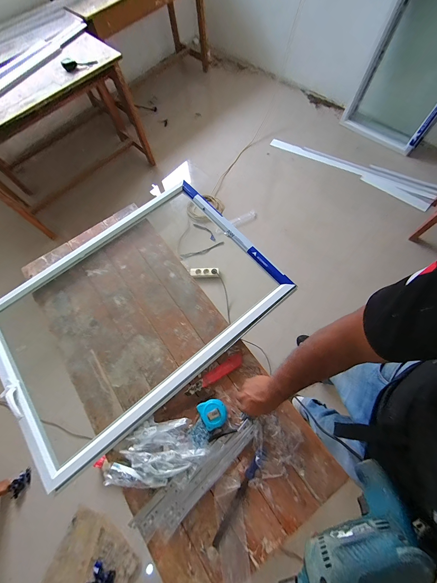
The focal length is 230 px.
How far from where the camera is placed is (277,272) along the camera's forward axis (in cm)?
73.6

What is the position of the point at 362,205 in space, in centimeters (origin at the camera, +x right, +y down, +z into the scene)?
(101.1, -59.9, 164.0)

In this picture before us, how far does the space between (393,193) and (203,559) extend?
6.695ft

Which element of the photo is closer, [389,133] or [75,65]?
[75,65]

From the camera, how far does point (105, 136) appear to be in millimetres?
1894

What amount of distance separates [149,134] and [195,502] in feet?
8.083

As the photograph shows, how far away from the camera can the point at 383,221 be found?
1580 mm

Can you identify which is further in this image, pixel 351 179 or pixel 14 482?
pixel 351 179

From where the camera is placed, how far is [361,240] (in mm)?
1644

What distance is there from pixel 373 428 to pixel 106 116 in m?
2.424

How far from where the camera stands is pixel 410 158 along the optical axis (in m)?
1.670

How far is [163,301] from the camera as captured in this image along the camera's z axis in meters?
0.754

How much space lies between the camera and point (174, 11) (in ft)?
5.786

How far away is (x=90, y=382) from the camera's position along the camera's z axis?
0.674 meters

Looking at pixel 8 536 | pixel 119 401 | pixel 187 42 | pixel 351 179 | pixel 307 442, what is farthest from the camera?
pixel 187 42

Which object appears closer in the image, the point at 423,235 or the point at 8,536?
the point at 8,536

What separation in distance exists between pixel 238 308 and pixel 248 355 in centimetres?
71.8

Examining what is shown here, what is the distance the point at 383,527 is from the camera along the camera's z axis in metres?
0.313

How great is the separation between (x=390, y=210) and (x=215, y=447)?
177.8 cm

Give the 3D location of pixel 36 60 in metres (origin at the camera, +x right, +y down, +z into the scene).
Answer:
(-0.984, -1.250, 1.268)

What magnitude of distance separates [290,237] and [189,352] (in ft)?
4.643

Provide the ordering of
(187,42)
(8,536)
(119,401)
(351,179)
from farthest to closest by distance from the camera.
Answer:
(187,42) > (351,179) > (8,536) > (119,401)

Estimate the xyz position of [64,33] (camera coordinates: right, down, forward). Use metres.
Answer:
(-0.866, -1.452, 1.319)
